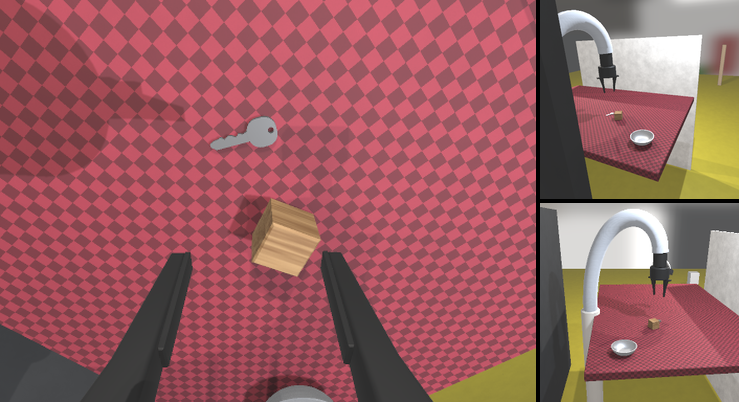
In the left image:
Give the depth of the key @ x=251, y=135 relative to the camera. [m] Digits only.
0.207
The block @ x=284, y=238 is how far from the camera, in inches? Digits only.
8.2
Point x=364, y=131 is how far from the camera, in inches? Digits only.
8.3
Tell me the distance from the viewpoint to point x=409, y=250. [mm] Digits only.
261
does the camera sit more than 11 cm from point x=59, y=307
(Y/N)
Y
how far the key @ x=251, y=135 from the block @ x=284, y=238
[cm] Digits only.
7.0
